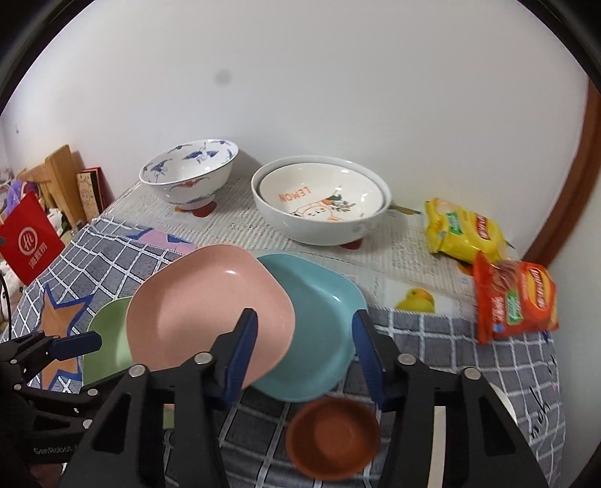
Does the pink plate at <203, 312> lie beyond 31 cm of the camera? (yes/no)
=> No.
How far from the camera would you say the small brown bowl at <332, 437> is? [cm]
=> 14.6 cm.
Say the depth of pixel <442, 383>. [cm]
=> 6.1 cm.
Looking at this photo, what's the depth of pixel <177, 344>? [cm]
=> 17.5 cm.
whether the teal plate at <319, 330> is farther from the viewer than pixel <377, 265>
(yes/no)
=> No.
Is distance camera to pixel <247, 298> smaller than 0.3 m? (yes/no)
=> Yes.
